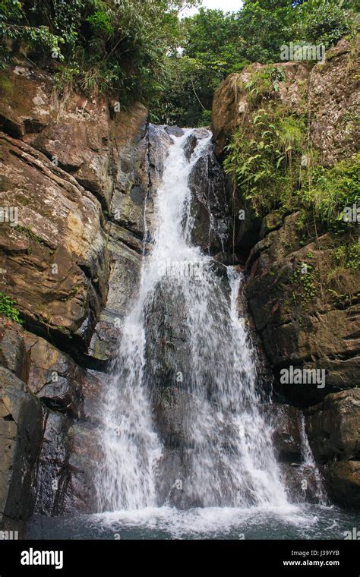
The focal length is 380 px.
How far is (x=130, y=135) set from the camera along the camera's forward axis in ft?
42.4

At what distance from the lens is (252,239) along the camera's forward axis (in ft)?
35.7

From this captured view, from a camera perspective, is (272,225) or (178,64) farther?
(178,64)

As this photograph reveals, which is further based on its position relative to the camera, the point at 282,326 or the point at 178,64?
the point at 178,64

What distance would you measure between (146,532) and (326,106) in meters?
10.3

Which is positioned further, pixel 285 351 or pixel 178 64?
pixel 178 64

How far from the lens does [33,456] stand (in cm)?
577

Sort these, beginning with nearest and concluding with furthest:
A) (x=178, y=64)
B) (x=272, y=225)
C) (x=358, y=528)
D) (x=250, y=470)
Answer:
(x=358, y=528)
(x=250, y=470)
(x=272, y=225)
(x=178, y=64)

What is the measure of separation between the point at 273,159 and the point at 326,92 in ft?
7.12

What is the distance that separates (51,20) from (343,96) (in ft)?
25.8

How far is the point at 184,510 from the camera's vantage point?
21.4 ft

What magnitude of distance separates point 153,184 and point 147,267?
11.2 ft

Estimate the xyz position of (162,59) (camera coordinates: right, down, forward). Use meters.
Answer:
(-0.58, -7.82, 13.09)

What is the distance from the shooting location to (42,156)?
9.06 m

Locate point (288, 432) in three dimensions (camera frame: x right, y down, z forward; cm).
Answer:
(227, 299, 798)

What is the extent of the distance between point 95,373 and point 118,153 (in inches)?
291

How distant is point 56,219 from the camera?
8.45 meters

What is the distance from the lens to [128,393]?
323 inches

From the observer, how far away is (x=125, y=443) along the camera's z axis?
739cm

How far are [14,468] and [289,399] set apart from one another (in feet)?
19.4

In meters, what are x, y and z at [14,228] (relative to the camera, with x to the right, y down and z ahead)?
(-3.29, -1.20, 7.61)

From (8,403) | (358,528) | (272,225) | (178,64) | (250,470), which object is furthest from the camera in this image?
(178,64)

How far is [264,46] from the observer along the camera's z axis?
18.4m
